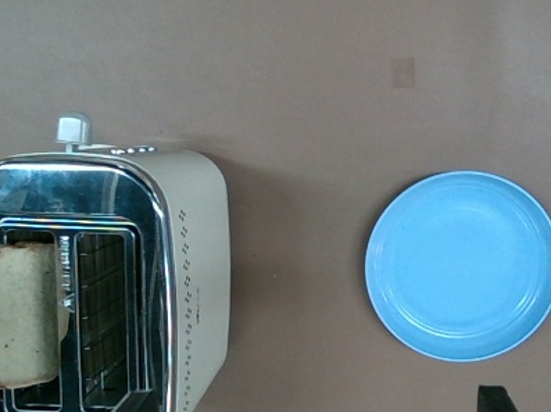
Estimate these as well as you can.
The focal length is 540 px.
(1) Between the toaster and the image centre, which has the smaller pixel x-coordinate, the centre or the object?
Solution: the object
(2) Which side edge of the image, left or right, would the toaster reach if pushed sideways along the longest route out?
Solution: right
